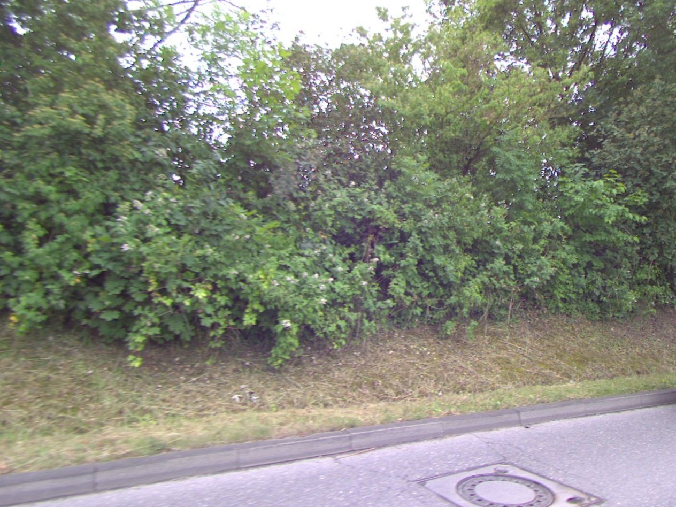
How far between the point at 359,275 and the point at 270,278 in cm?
165

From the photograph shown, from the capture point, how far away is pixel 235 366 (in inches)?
253

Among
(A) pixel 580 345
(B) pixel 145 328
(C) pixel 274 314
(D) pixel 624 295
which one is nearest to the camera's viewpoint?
(B) pixel 145 328

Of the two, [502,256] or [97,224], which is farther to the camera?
[502,256]

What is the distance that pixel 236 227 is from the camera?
6.48 m

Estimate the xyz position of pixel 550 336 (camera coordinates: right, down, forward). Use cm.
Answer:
(366, 136, 874)

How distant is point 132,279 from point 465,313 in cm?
522

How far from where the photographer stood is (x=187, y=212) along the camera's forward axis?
21.6 ft

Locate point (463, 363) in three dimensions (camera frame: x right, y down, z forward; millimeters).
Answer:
(1829, 1534, 7461)

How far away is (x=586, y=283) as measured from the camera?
31.8ft

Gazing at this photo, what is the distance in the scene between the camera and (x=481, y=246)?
29.7 feet

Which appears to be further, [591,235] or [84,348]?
[591,235]

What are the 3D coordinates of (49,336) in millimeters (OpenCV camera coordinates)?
(-3203, 897, 6124)

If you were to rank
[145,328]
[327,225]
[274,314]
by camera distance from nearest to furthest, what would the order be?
1. [145,328]
2. [274,314]
3. [327,225]

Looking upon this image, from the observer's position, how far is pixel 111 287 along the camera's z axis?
586 centimetres

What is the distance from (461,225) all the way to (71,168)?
5408mm

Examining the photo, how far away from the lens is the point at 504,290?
8.89 meters

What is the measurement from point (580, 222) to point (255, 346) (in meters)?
6.82

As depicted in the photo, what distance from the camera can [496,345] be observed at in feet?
26.5

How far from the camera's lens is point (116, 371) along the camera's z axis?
227 inches

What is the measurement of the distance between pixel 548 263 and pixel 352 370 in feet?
16.8

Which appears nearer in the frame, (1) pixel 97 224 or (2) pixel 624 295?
(1) pixel 97 224

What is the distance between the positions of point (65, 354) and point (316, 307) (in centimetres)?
297
